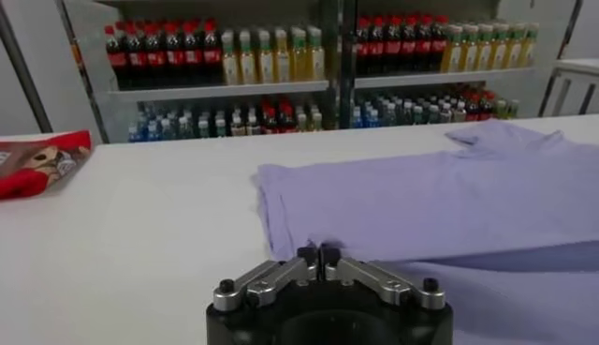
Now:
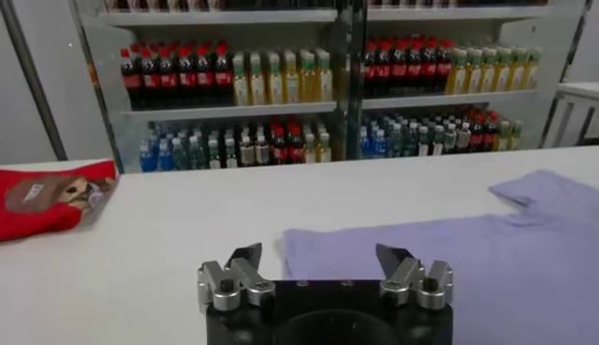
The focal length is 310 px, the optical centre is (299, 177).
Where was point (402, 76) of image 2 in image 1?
[396, 54]
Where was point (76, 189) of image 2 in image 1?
[45, 157]
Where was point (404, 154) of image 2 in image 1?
hidden
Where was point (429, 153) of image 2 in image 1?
hidden
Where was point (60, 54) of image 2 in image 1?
[45, 35]
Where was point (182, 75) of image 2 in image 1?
[170, 53]
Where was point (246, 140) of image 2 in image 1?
[237, 120]
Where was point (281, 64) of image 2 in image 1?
[271, 41]
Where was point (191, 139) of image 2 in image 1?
[181, 120]
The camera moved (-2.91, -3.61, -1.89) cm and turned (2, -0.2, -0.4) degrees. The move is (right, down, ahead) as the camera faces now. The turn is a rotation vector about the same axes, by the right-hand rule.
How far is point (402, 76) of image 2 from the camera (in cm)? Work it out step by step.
Match in image 1: (396, 54)
Lens distortion: small
With the camera's turn undone = (396, 54) rotated by (-2, 0.2, 0.4) degrees = (397, 67)
Parallax in y = 67 - 76 = -9 px, too small to triangulate
Depth by eye ≈ 136.0 cm
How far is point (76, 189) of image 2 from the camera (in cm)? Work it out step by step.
Match in image 1: (45, 157)
Lens distortion: small
With the camera's turn undone = (45, 157) rotated by (-2, 0.2, 0.4) degrees = (47, 166)
Parallax in x = 47 - 76 = -29 px
Pixels from centre = 47 - 299 = -252 px
Depth = (focal length × move right - pixels from centre × move ahead) / parallax = (310 × (-2.91) - (-252) × (-1.89)) / (-29) = (-902.1 - 476.28) / (-29) = -1378.38 / (-29) = 47.5 cm
